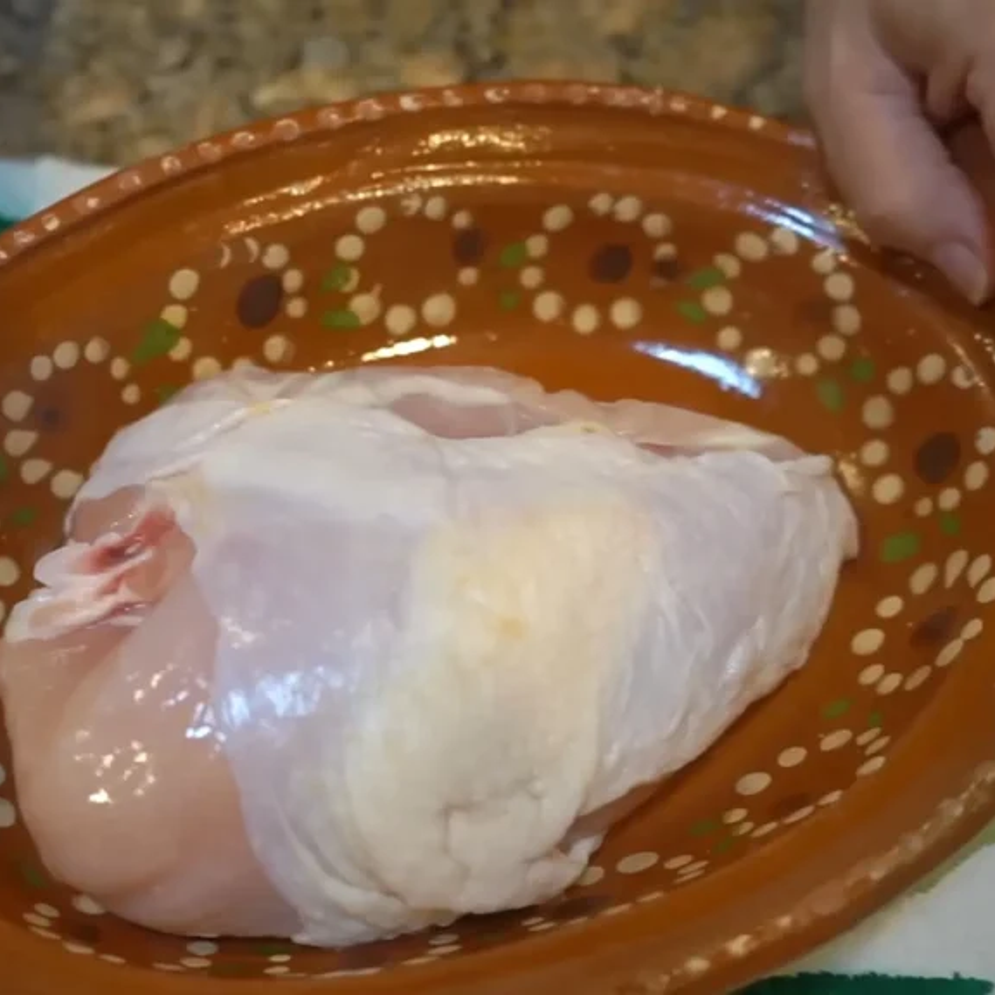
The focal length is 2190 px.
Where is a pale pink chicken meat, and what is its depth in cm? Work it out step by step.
Location: (398, 645)
Edge pixels: (16, 752), (850, 517)
Apparent size = √((850 - 16)² + (752 - 517)²) = 866 px
Real size ≈ 17.5 cm
Depth = focal length × real size / apparent size = 2190 × 17.5 / 866 = 44.3 cm
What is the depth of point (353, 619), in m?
0.434
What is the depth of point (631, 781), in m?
0.443
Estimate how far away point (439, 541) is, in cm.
44.2
